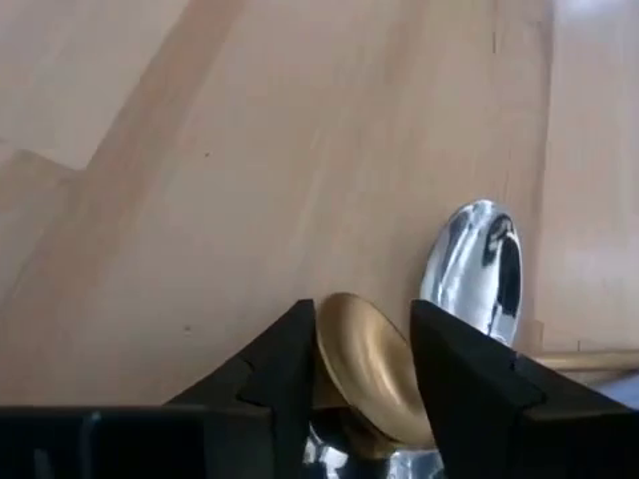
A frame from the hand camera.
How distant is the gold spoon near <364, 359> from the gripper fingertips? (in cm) 2.0 cm
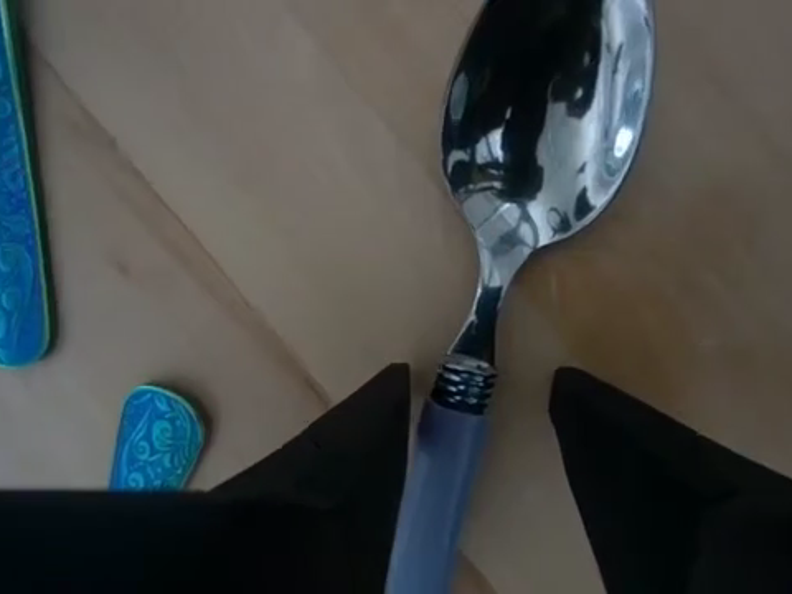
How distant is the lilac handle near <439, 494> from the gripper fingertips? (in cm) 2.2 cm
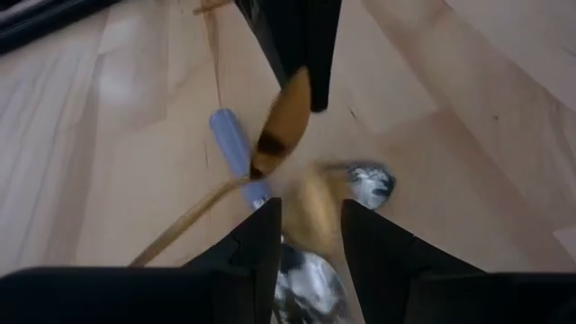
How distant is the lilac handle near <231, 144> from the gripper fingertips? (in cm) 9.6 cm
